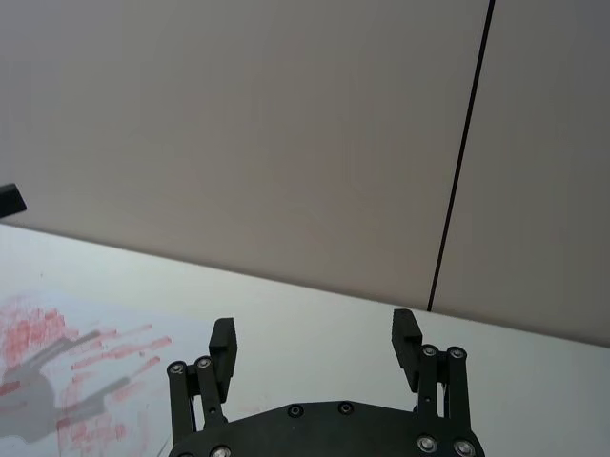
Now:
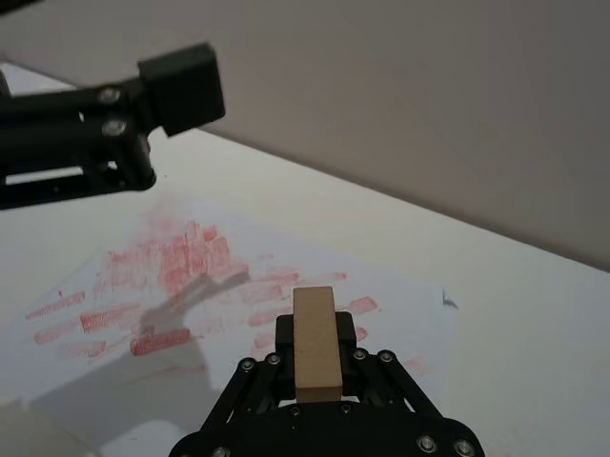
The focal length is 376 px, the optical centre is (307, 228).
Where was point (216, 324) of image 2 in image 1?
[45, 373]
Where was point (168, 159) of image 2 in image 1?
[23, 268]
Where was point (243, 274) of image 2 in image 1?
[74, 337]
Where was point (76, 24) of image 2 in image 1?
out of view
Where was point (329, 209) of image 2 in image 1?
[151, 287]
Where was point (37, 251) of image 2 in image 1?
out of view
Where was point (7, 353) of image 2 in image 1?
out of view
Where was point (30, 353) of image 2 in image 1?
out of view
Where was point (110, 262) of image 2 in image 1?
out of view
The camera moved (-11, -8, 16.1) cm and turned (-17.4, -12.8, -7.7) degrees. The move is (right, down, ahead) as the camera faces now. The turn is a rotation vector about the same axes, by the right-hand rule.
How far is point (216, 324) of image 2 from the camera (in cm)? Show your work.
Match in image 1: (45, 373)
Lens distortion: small
Without the rotation = (45, 373) rotated by (17.4, 12.8, 7.7) degrees = (157, 218)
Disparity in y = 218 - 324 = -106 px
Pixels from centre = 218 - 228 = -10 px
Depth = (focal length * move down - pixels from centre * move ahead) / disparity = (376 * (-8) - (-10) * 16.1) / (-106) = (-3008 - (-161)) / (-106) = -2847 / (-106) = 26.9 cm
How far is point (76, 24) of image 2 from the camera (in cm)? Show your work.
Match in image 1: out of view, so can't triangulate
Estimated depth: about 47.3 cm
